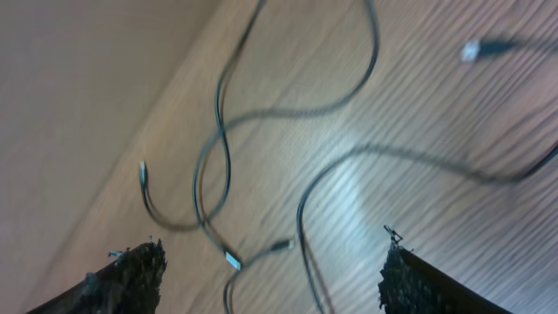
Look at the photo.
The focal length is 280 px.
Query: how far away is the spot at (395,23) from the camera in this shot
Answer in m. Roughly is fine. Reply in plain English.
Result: The depth of the spot at (395,23) is 0.31 metres.
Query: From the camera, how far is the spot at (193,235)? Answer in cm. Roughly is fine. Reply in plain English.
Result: The estimated depth of the spot at (193,235) from the camera is 40 centimetres.
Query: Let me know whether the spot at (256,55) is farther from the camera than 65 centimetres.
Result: no
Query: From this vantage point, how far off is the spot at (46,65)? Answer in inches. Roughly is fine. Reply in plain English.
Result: The spot at (46,65) lies at roughly 13 inches from the camera.
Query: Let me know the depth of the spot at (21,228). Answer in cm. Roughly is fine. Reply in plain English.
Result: The z-distance from the camera to the spot at (21,228) is 44 centimetres.
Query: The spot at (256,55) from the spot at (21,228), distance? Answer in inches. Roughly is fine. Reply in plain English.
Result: The real-world distance between the spot at (256,55) and the spot at (21,228) is approximately 18 inches.
